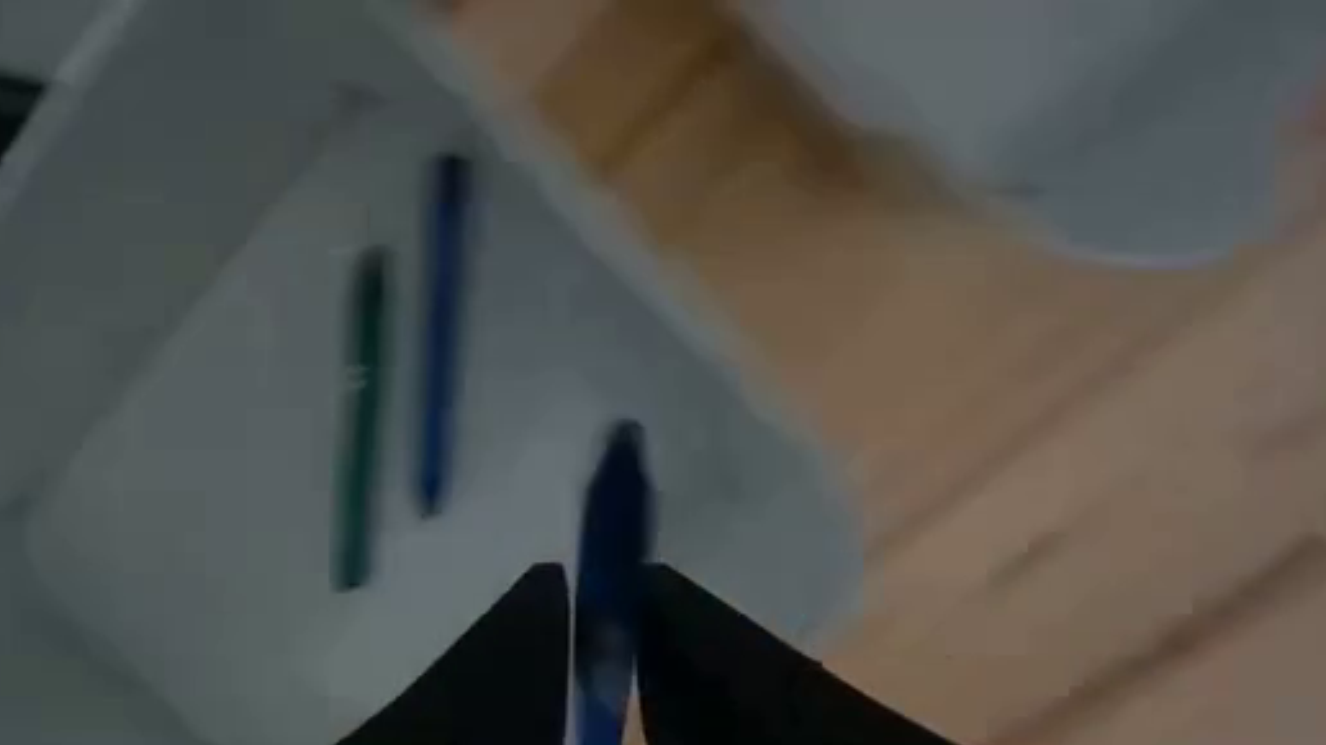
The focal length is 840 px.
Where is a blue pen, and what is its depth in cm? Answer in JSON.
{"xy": [450, 168], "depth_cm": 19.3}
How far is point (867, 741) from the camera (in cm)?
6.2
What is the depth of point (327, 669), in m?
0.231
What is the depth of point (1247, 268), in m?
0.178
